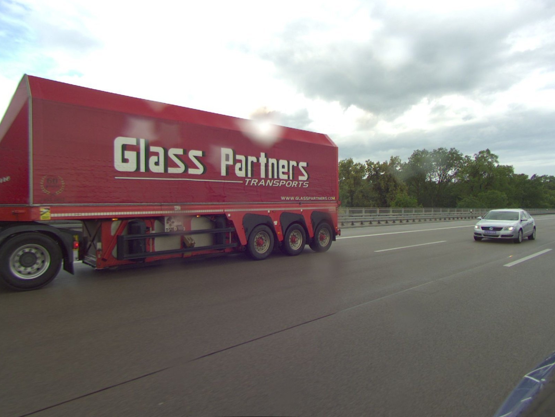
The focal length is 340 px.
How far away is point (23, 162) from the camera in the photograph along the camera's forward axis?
632 cm

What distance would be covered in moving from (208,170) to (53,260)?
3.80m

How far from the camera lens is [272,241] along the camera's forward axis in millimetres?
10110

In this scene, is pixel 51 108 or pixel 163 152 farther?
pixel 163 152

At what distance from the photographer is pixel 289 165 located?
10447 mm

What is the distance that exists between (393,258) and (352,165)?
7311 cm

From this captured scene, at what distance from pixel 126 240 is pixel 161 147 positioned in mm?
2139

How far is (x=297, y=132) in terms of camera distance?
1101cm

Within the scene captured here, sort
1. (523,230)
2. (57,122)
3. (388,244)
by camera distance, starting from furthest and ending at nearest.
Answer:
(523,230) → (388,244) → (57,122)

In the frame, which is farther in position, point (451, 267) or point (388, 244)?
point (388, 244)

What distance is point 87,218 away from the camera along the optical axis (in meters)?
6.50

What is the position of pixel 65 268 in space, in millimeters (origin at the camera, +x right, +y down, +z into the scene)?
(-4083, 1101, 6425)

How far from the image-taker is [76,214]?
6331 mm

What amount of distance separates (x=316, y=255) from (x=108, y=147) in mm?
6350

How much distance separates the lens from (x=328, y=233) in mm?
11870

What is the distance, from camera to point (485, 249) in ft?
40.8

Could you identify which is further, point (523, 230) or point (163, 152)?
point (523, 230)

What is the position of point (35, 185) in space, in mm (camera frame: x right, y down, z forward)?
(-4595, -416, 6287)

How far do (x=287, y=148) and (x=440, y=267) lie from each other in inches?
201

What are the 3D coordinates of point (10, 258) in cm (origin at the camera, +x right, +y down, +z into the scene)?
(-459, 83, 571)

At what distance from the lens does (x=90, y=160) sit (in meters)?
6.53

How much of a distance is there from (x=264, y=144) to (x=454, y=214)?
3750 cm

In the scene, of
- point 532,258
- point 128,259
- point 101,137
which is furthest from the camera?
point 532,258
